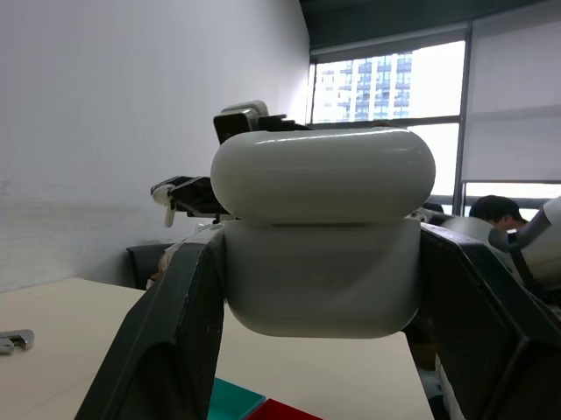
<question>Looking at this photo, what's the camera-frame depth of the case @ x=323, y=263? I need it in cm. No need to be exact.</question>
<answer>9</answer>
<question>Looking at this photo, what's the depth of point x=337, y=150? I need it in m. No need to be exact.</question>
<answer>0.08</answer>
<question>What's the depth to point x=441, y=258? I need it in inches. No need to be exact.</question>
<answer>3</answer>
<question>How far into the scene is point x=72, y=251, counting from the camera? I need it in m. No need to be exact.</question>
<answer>0.94</answer>
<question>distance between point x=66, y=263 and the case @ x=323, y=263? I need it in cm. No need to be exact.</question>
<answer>102</answer>
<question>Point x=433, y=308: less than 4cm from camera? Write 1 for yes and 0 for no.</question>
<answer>0</answer>
